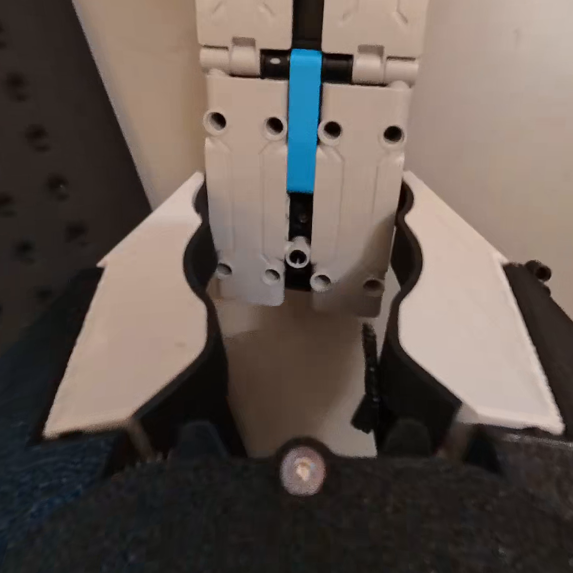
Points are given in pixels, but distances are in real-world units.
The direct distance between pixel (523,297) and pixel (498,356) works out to 0.7 in.
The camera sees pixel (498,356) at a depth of 2.8 in.
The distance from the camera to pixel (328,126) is 4.1 in.
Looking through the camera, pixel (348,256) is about 4.8 in away.
